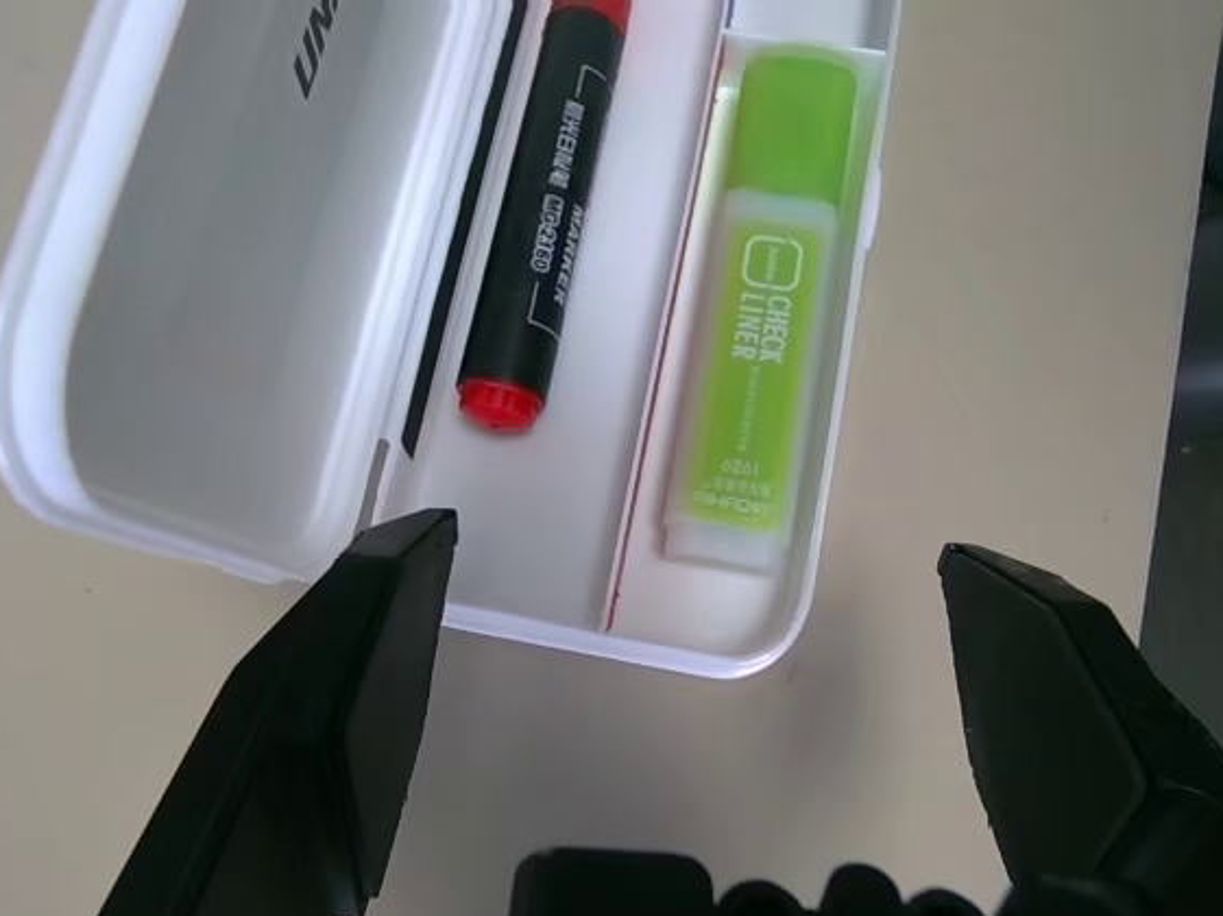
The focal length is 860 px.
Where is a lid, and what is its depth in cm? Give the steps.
Pixel: (798, 99)
Endpoints: (737, 115), (851, 131)
Span in pixels = √((851 - 737)² + (131 - 115)²) = 115 px
Real span ≈ 2.4 cm
Depth = focal length · real span / span in pixels = 860 · 2.4 / 115 = 17.9 cm
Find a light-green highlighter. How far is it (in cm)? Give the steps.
Pixel: (735, 489)
Endpoints: (711, 299), (827, 319)
Span in pixels = √((827 - 711)² + (319 - 299)²) = 118 px
Real span ≈ 2.4 cm
Depth = focal length · real span / span in pixels = 860 · 2.4 / 118 = 17.5 cm
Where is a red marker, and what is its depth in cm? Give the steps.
Pixel: (522, 306)
Endpoints: (505, 201), (586, 220)
Span in pixels = √((586 - 505)² + (220 - 201)²) = 83 px
Real span ≈ 1.7 cm
Depth = focal length · real span / span in pixels = 860 · 1.7 / 83 = 17.6 cm
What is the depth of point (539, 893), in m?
0.063
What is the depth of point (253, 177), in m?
0.118
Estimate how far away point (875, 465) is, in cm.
17.5
